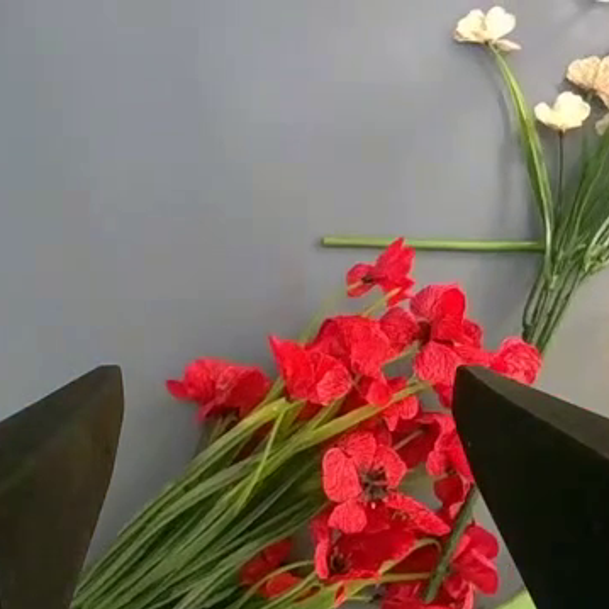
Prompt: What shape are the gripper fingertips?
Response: They are wedge-shaped, tapering towards the tip.

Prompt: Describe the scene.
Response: Artificial-looking flowers lie on a plain grey surface, with a large red bunch at the bottom and some cream ones at the upper right. A straight green stem lies across the middle. Two dark gripper fingers reach in from the lower left and right.

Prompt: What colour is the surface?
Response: Plain grey

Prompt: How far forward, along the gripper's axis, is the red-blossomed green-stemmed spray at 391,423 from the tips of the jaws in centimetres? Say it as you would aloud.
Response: Six centimetres

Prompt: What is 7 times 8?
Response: 56

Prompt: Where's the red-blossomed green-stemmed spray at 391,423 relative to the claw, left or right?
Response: Right

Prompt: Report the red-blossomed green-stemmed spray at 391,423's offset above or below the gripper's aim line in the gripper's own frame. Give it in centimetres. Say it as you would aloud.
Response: Down five centimetres

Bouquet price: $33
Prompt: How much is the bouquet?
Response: The bouquet costs $33.

